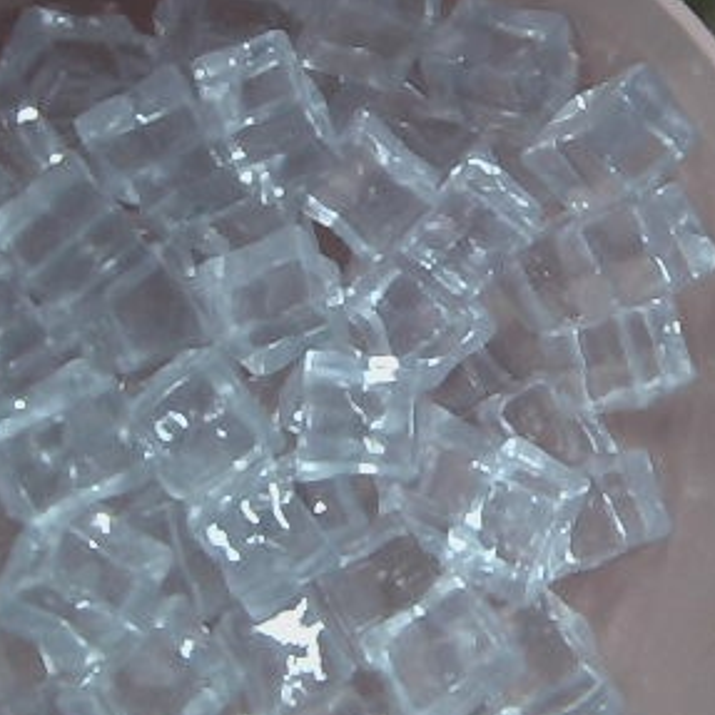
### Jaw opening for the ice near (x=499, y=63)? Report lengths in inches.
Roughly 1.2 in.

